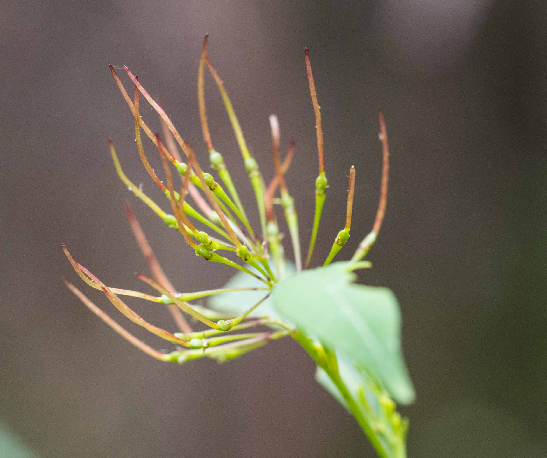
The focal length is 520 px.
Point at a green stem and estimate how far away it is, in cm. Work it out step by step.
Pixel: (318, 212)
Endpoints: (307, 268), (323, 172)
Span in the image = sqrt((323 - 307)^2 + (268 - 172)^2) = 97 px
Physical span: about 1.3 cm
Distance = focal length * physical span / span in the image = 520 * 1.3 / 97 = 7.0 cm
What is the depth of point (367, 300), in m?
0.05
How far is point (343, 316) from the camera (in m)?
0.05
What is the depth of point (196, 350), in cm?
6.8
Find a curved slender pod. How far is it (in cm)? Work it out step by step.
Pixel: (320, 156)
Endpoints: (305, 47), (309, 264)
Span in the image = sqrt((309 - 305)^2 + (264 - 47)^2) = 217 px
Physical span: about 2.9 cm
Distance = focal length * physical span / span in the image = 520 * 2.9 / 217 = 6.9 cm
